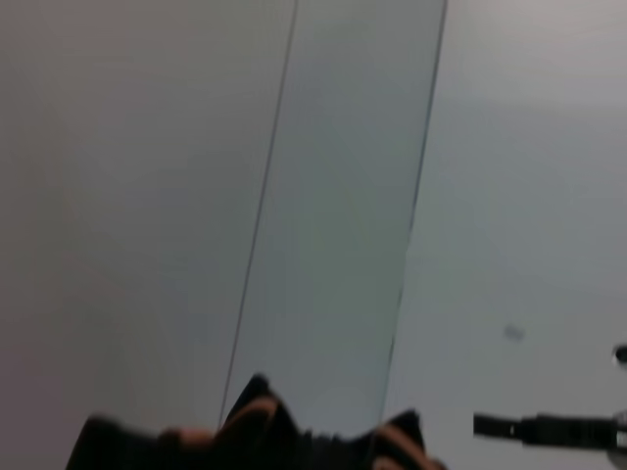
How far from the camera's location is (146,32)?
0.62 m

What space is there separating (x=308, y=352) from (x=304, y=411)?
0.281 feet

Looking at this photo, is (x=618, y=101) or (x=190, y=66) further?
(x=618, y=101)

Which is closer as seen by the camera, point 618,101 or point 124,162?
point 124,162

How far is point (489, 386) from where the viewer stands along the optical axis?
963mm

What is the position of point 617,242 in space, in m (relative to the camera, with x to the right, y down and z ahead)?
(0.469, 0.007, 0.910)

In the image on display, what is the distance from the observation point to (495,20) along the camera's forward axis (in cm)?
109.6

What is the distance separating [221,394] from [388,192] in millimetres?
476

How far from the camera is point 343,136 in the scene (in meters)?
0.92

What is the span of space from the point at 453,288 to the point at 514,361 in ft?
0.51

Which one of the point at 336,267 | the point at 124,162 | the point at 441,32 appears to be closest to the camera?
the point at 124,162

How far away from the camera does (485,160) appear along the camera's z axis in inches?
41.16

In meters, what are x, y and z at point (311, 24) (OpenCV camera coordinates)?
(0.006, -0.298, 0.838)

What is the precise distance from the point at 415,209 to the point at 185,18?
578 mm

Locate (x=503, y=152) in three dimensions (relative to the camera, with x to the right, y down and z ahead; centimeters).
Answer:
(33.7, -14.7, 103.2)

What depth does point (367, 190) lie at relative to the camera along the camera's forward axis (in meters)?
0.98

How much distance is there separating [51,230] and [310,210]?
0.39 metres

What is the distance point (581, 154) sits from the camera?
964mm

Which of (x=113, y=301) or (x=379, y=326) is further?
(x=379, y=326)

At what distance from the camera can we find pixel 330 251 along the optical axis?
0.91 m

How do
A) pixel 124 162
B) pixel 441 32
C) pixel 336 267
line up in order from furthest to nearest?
pixel 441 32 > pixel 336 267 > pixel 124 162

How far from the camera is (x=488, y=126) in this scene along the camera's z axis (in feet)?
3.47

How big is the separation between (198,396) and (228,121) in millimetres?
328
